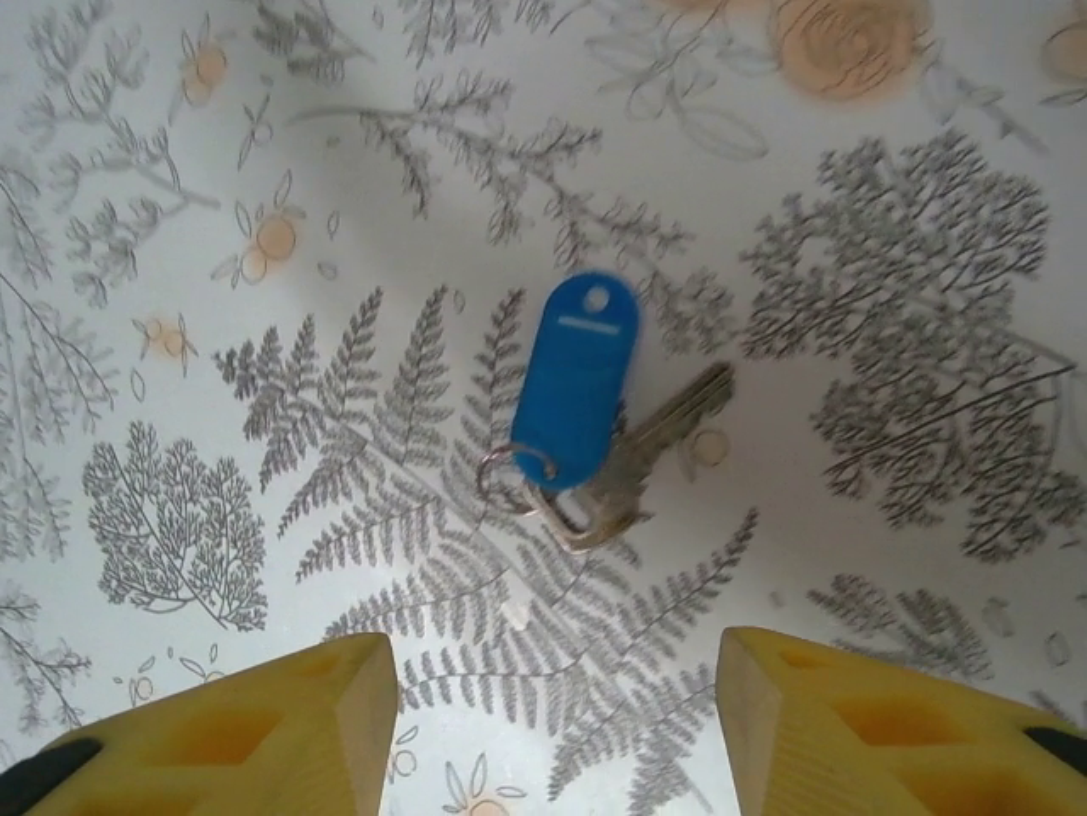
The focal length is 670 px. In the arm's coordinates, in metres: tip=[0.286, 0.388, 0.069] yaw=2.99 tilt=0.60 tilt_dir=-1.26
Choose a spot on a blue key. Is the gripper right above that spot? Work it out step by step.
Blue key: pixel (585, 383)
Where the gripper would land: (627, 592)
Offset right in the image ≈ -0.007 m
Offset up in the image ≈ 0.044 m
Image right, in the arm's axes = (cos(yaw), sin(yaw)) = (cos(2.99), sin(2.99)) = (-0.989, 0.151)
Image up, in the arm's axes = (-sin(yaw), cos(yaw)) = (-0.151, -0.989)
Move = offset right × image right + offset up × image up = -0.007 × (-0.989, 0.151) + 0.044 × (-0.151, -0.989) = (0.000, -0.045) m
New position = tip + move = (0.286, 0.388) + (0.000, -0.045) = (0.286, 0.343) m
Length of the move = √(0.000² + (-0.045)²) = 0.045 m
Lined up (within 0.02 m)? 0.045 ≥ 0.02, so no
